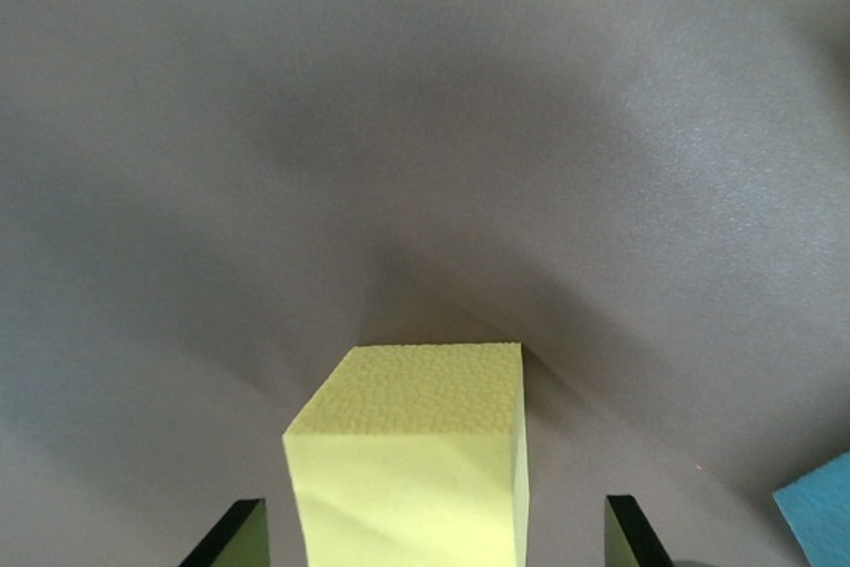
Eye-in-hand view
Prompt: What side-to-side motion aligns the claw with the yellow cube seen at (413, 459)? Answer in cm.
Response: left: 0.5 centimetres

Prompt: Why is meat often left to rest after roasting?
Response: Resting helps the meat keep its juices when it is cut.

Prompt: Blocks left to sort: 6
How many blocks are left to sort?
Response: There are 6 blocks left to sort.

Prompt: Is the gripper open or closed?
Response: The gripper is open, with its two fingers apart.

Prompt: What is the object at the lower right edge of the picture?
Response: It is a blue block, only partly in view.

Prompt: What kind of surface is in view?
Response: A plain grey surface

